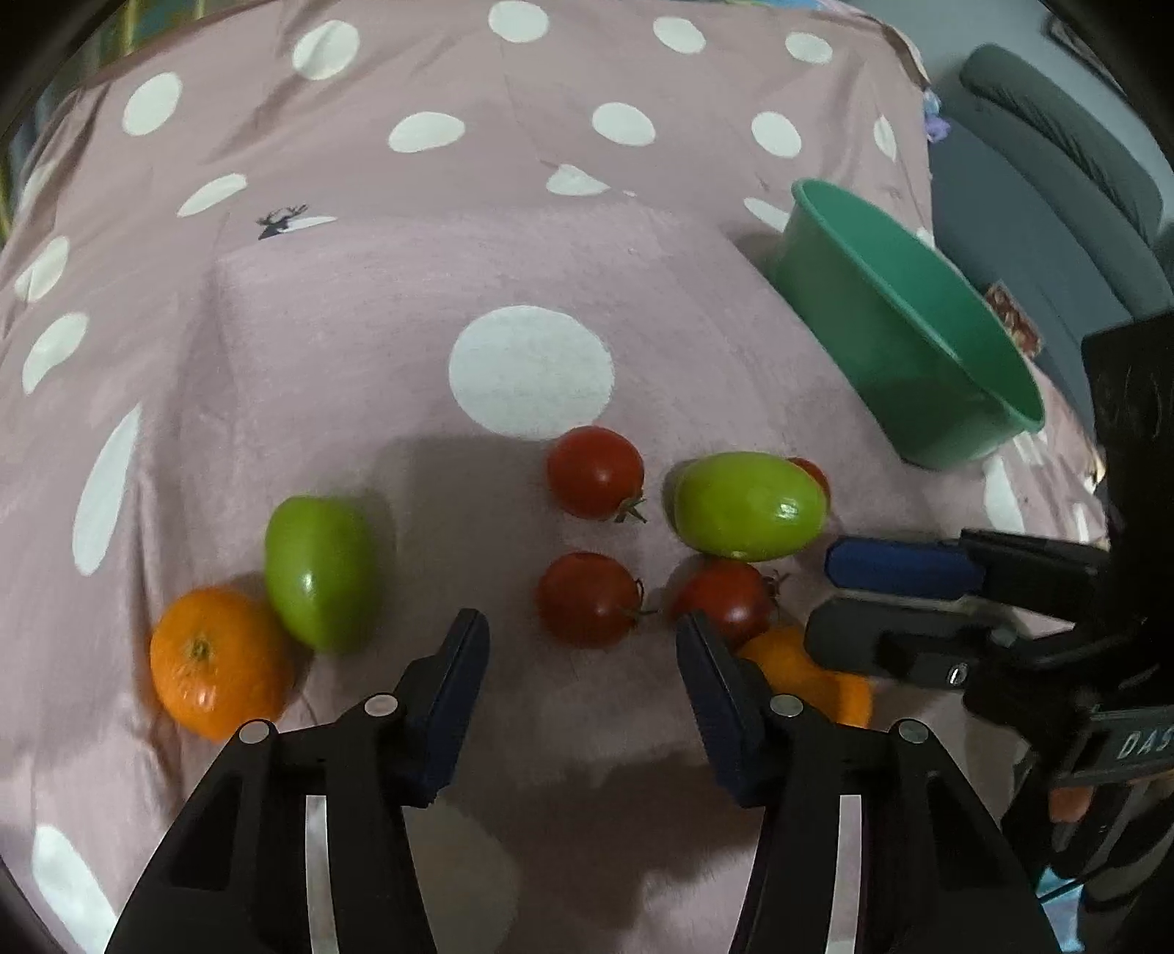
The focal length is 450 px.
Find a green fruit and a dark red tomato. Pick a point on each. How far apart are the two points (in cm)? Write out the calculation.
Green fruit: pixel (743, 505), depth ~ 12.9 cm
Dark red tomato: pixel (593, 465), depth ~ 14.0 cm
Offset in the image plane ~ 4.6 cm
Depth offset = 14.0 - 12.9 = 1.1 cm
Distance = sqrt(offset in the image plane**2 + depth offset**2) = sqrt(4.6**2 + 1.1**2) = 4.7 cm
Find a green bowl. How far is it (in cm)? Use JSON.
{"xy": [915, 339], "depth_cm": 14.3}
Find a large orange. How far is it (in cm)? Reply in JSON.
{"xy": [221, 667], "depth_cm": 7.9}
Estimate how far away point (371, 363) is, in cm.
16.6
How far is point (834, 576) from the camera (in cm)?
13.8
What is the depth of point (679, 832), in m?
0.094
